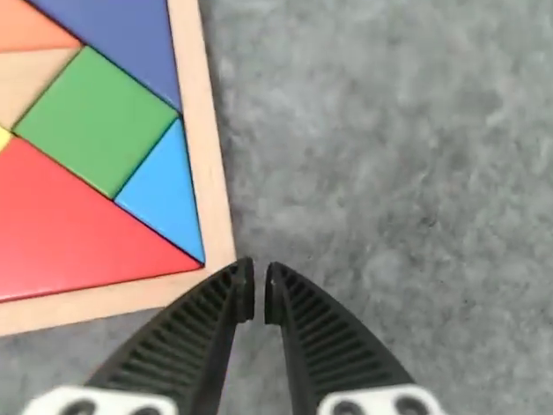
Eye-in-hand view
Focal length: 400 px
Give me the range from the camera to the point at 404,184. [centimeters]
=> 16 centimeters.
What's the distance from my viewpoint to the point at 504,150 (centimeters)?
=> 17 centimeters.
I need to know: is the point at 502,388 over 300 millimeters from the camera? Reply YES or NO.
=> NO.
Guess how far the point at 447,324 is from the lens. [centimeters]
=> 16 centimeters.
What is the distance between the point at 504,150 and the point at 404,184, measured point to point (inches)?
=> 2 inches.
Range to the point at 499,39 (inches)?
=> 7 inches.
